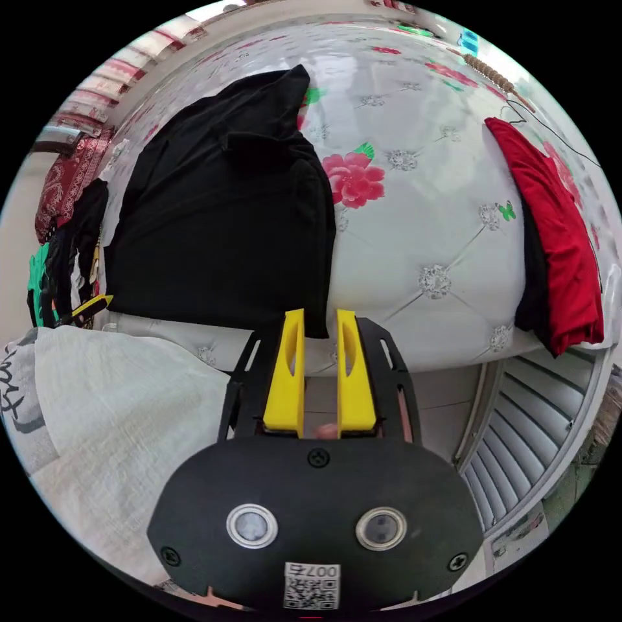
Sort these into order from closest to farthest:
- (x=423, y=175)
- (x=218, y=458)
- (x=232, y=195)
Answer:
(x=218, y=458) → (x=423, y=175) → (x=232, y=195)

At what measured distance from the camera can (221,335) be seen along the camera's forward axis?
0.235 m

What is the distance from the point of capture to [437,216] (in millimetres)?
161

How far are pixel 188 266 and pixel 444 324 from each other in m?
0.350

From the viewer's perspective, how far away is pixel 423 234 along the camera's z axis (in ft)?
0.550

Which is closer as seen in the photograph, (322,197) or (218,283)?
(322,197)

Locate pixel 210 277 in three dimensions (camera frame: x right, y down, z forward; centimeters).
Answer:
(-14.1, -5.8, 22.4)

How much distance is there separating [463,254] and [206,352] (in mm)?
366

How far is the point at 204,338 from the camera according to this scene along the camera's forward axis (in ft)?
0.798

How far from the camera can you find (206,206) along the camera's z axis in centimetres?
21.2

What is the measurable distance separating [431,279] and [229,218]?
261 mm

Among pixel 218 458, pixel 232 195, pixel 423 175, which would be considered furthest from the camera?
pixel 232 195

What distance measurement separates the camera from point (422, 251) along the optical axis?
0.170m

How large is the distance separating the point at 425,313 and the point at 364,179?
0.171 m

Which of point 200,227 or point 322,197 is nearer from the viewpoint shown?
point 322,197

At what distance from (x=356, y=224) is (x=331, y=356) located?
0.152 m

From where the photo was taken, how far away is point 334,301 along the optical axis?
198mm

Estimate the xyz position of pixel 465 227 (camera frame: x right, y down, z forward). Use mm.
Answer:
(180, -108, 154)

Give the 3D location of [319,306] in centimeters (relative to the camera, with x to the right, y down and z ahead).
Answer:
(0.7, -1.4, 19.9)

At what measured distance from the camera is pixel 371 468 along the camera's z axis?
4.2cm

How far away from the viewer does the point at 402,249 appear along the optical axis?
6.90 inches

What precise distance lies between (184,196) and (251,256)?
186 mm

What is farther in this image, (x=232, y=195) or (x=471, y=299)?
(x=232, y=195)
